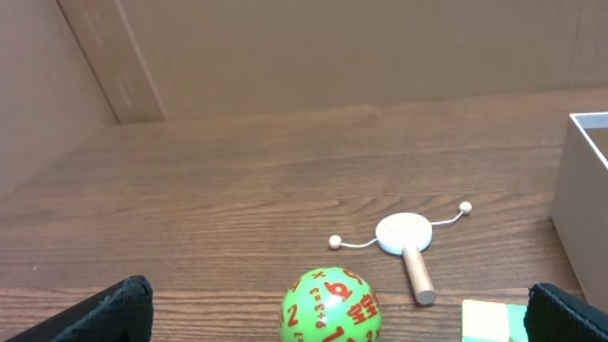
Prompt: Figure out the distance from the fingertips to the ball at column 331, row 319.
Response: The ball at column 331, row 319 is located 0.134 m from the end effector's fingertips.

